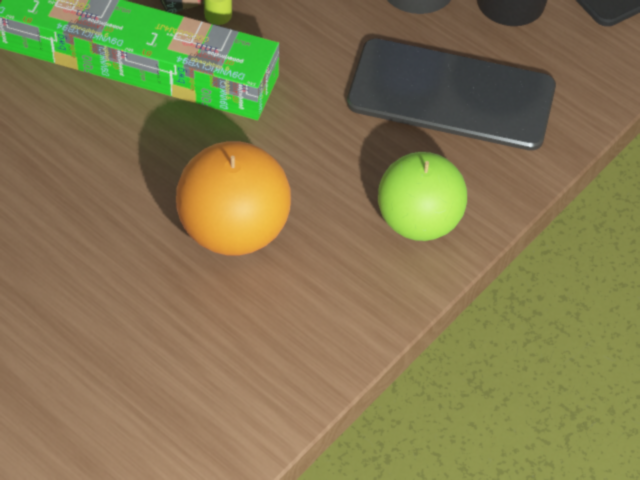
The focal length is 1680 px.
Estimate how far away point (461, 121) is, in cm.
124.0
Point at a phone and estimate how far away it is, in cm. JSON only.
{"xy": [452, 94], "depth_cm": 125.5}
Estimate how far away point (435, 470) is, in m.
1.818
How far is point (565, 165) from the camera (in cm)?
123.0
